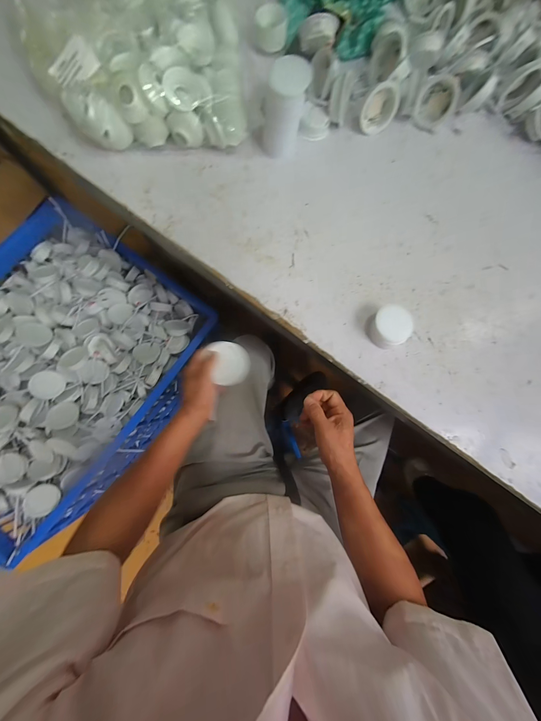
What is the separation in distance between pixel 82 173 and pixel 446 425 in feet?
2.480

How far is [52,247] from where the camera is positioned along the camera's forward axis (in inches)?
31.09

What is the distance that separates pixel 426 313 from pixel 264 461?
40.4 cm

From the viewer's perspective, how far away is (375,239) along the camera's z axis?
0.477m

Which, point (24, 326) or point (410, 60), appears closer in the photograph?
point (410, 60)

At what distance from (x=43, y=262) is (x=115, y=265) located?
0.198 m

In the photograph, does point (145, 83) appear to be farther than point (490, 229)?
No

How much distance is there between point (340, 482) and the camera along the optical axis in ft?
1.207

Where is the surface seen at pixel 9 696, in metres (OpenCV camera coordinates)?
(-0.154, 0.198, 0.152)

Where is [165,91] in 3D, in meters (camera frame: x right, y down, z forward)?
(-0.164, -0.417, 0.401)

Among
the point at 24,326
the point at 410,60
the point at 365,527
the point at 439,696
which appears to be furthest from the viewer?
the point at 24,326

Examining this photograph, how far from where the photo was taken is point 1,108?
1.463ft

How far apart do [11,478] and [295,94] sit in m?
1.032

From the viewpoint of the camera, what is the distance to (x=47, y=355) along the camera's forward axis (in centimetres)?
68.6

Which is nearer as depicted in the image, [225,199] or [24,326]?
[225,199]

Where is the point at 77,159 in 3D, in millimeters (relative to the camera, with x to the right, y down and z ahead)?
(-338, -352, 452)

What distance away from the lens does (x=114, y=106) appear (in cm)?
40.1

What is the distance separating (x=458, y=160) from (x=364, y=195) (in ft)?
0.776

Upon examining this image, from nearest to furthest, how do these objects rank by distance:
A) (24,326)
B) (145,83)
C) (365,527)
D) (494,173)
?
(365,527)
(145,83)
(494,173)
(24,326)

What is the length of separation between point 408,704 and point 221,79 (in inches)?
30.54

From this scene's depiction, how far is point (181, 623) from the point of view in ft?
0.653

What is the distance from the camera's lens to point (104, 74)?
411mm

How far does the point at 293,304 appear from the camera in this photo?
44.1cm
